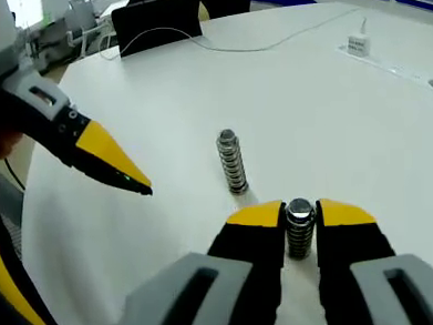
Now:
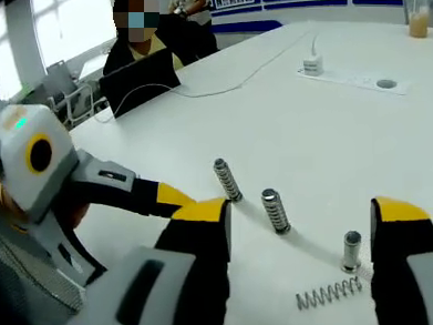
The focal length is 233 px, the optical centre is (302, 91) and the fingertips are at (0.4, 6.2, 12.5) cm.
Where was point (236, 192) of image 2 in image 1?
[241, 182]
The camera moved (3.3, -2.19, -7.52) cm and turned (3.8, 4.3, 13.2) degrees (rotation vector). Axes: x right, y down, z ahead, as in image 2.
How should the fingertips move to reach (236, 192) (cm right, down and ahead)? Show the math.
Same point in image 1: (241, 182)
Lens distortion: too large to triangulate
Depth ≈ 23.4 cm
Right of the camera ≈ -7.3 cm
Down from the camera ≈ 11.2 cm
From the fingertips = (right, down, depth) - fingertips = (-7.3, 11.2, 23.4) - (0.4, 6.2, 12.5) = (-7.7, 5.0, 10.9) cm
If I closed now, would that point be between the fingertips? no
